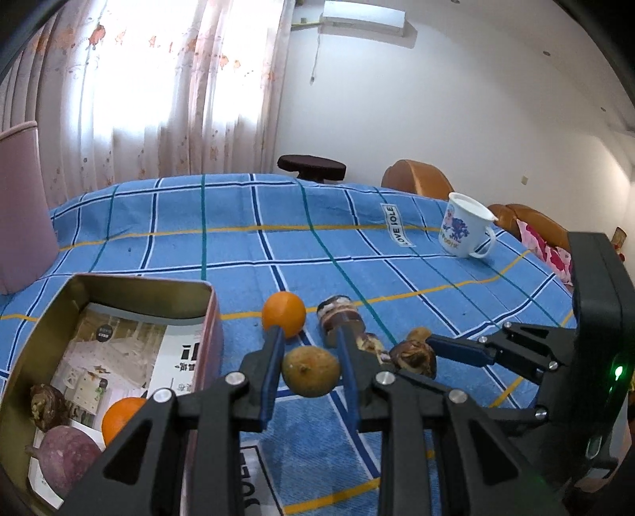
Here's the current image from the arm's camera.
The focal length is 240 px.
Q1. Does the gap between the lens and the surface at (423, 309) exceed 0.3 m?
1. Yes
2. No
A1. 2.

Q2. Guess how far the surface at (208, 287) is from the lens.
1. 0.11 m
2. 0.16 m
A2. 2.

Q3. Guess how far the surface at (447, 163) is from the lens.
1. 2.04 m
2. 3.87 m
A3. 1.

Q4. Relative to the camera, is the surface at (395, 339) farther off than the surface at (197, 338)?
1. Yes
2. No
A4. 1.

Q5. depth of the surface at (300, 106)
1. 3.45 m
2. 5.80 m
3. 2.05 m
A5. 3.

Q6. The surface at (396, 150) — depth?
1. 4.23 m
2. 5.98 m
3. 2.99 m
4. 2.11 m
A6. 4.

